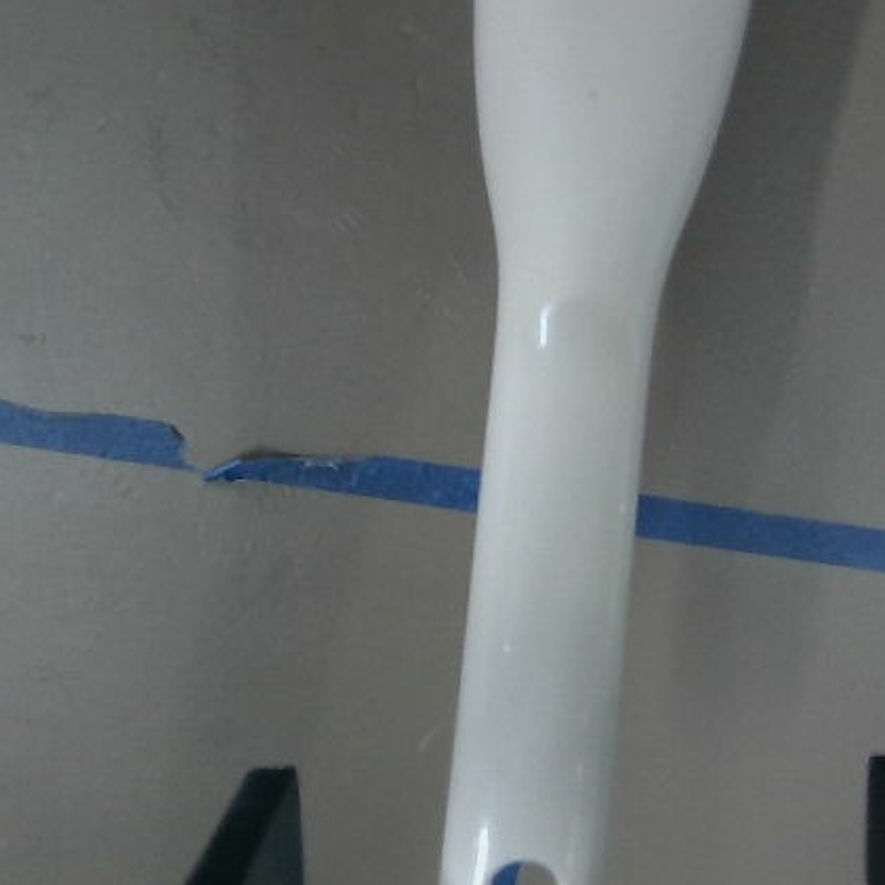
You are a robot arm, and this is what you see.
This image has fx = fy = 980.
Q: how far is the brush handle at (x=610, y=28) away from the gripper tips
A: 11.6 centimeters
